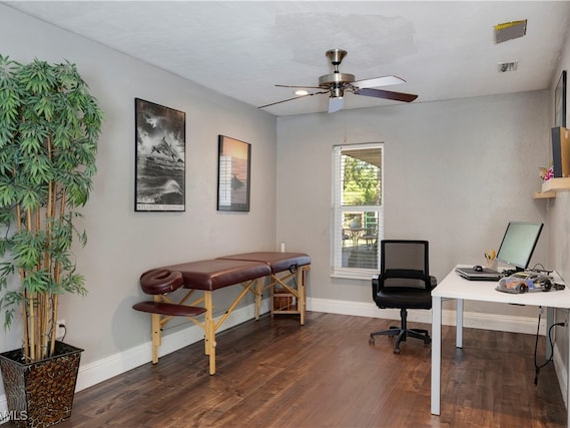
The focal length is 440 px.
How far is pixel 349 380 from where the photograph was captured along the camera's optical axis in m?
3.23

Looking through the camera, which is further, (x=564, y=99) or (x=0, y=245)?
(x=564, y=99)

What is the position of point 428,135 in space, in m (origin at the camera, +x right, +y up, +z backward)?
(1.62, 0.88, -4.97)

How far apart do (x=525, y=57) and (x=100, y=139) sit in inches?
133

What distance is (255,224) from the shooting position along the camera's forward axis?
5281mm

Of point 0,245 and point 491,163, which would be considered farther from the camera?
point 491,163

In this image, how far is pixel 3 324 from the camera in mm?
2578

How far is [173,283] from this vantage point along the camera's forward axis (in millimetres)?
3320

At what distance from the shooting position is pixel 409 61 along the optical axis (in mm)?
3619

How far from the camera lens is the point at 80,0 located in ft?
8.33

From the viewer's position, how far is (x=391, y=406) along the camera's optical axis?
110 inches

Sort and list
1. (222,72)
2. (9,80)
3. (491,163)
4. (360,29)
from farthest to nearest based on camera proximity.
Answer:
(491,163) > (222,72) > (360,29) > (9,80)

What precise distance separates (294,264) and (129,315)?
1809 mm

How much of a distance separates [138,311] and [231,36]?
2.20m

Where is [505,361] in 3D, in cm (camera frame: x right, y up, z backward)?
(183, -123, -367)

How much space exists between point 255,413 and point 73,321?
140 centimetres

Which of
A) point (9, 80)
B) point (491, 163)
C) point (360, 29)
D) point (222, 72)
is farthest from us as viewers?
point (491, 163)

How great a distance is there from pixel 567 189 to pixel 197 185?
2989 mm

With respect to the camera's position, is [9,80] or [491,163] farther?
[491,163]

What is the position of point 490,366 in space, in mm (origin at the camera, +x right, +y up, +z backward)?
(1651, -1225, -3545)

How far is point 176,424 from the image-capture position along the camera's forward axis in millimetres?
2531

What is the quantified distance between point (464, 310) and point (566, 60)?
270 centimetres

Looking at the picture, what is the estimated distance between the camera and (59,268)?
105 inches
